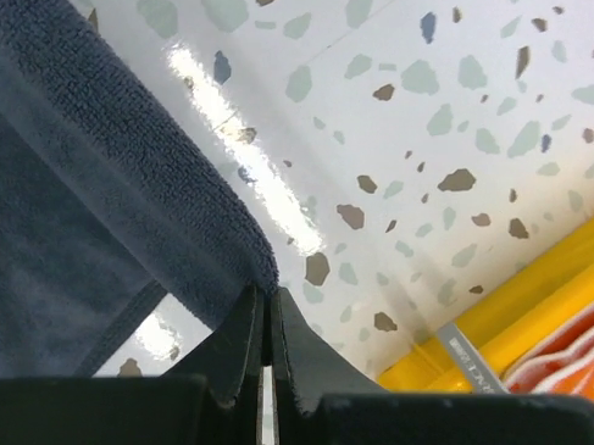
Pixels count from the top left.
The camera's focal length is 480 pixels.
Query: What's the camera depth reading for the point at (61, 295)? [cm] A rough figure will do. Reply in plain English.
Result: In this image, the depth of the point at (61, 295) is roughly 25 cm.
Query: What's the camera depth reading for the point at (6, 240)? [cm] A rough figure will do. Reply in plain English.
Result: In this image, the depth of the point at (6, 240) is roughly 23 cm.
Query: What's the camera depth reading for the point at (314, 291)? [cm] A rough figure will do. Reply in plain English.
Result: In this image, the depth of the point at (314, 291) is roughly 29 cm.
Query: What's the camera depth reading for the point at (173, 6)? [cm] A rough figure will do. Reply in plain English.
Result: In this image, the depth of the point at (173, 6) is roughly 24 cm.
